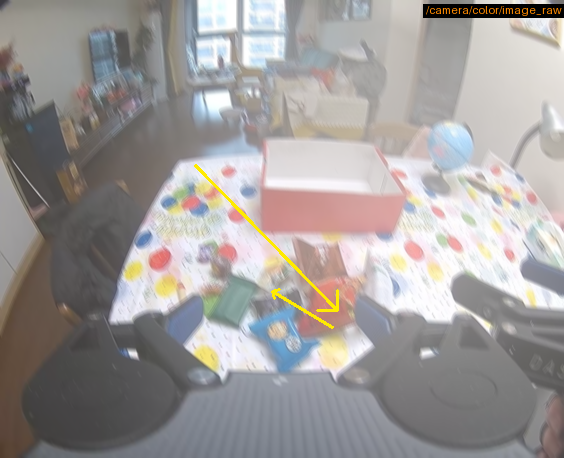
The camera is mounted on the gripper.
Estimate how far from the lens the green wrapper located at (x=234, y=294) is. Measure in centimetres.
40.0 centimeters.

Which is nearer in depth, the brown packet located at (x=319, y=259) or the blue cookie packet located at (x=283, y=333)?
The blue cookie packet.

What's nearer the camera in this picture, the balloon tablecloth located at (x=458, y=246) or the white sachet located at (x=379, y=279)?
The white sachet.

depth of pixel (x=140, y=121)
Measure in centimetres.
317.4 centimeters.

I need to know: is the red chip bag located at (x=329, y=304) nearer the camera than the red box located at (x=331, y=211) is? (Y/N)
Y.

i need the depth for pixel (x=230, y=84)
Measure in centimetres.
306.4 centimeters.

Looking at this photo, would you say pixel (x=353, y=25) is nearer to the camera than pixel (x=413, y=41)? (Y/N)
N.

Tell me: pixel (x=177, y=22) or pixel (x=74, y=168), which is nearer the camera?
Pixel (x=74, y=168).

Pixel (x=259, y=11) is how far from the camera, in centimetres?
351.4 centimeters.

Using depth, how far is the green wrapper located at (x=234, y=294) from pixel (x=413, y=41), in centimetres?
243.8 centimeters.

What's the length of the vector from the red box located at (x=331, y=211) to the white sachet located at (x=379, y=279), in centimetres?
16.1 centimeters.

